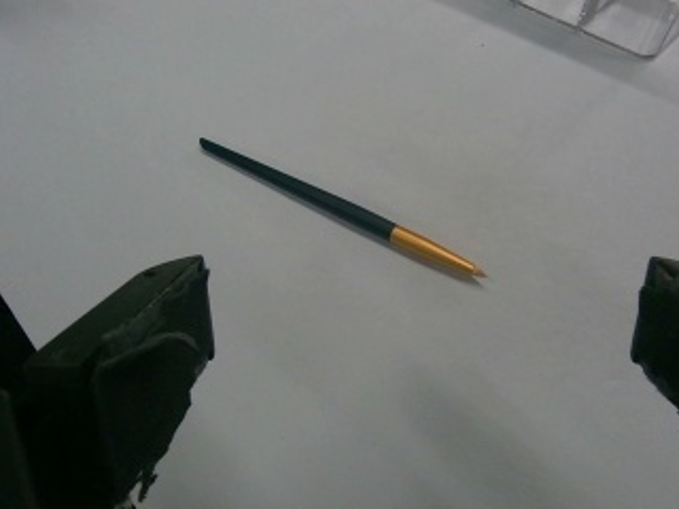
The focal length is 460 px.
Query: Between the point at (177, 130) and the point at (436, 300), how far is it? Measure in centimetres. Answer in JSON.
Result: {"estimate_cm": 15.9}
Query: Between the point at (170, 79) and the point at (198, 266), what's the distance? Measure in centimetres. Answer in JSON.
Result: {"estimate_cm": 21.2}
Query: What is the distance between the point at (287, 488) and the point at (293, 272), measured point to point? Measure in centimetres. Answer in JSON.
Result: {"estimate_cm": 7.9}
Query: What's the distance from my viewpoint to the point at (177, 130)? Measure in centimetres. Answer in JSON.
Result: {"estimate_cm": 24.2}
